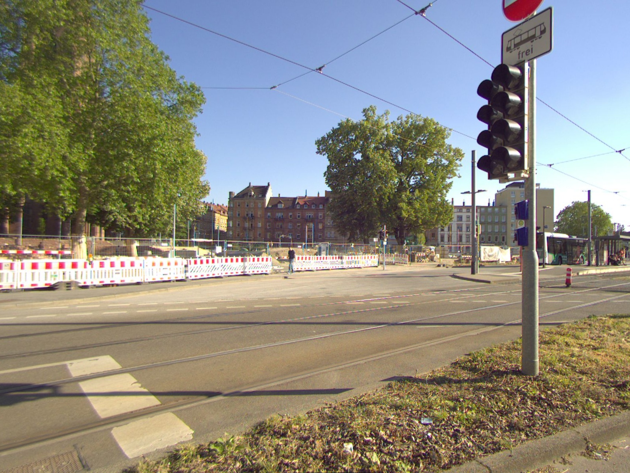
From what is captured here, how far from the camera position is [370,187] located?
4930 centimetres

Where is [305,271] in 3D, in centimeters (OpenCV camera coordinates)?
(-55, 218, 2508)

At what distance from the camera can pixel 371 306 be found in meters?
9.62

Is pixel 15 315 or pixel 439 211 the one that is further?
pixel 439 211

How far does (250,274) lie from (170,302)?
10.4 m

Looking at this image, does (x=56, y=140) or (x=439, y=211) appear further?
(x=439, y=211)

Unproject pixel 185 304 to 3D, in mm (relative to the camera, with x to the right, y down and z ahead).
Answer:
(-3353, 1691, 10300)

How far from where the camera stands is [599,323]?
6.58m

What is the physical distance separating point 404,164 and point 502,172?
5480 cm

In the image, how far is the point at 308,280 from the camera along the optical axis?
17472 mm

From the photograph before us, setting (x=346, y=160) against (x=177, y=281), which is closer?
(x=177, y=281)

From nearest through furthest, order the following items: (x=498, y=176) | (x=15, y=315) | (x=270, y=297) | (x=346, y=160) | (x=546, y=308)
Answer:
(x=498, y=176) < (x=15, y=315) < (x=546, y=308) < (x=270, y=297) < (x=346, y=160)

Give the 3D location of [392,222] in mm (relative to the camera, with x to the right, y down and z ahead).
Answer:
(11275, -1951, 55296)

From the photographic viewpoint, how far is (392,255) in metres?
40.9

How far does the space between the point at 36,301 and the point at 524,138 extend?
1197 centimetres

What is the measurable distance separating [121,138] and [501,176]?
27.8m

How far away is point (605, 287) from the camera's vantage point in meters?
14.8

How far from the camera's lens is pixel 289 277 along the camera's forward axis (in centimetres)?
2015

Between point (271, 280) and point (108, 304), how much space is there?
853 cm

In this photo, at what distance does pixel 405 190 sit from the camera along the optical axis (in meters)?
50.5

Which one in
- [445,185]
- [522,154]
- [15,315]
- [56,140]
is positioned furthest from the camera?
[445,185]

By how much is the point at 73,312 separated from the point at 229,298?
373 cm

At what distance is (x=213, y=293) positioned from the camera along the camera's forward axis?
12.7m
